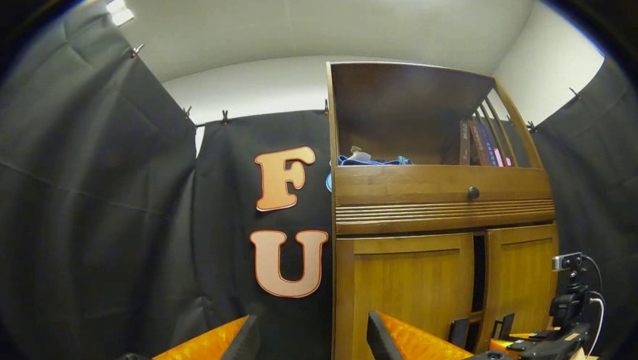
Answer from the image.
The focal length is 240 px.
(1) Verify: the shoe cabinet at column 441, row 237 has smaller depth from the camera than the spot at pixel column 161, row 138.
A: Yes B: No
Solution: A
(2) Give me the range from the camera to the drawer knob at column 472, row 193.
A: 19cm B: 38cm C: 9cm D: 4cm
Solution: B
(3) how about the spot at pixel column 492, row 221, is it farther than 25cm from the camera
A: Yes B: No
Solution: A
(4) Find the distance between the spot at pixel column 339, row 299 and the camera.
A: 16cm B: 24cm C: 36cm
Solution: C
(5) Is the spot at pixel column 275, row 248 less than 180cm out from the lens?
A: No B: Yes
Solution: B
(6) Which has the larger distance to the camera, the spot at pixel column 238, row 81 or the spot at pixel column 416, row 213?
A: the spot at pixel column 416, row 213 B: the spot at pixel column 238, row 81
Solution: B
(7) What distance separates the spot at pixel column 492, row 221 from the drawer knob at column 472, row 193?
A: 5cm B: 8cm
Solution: B
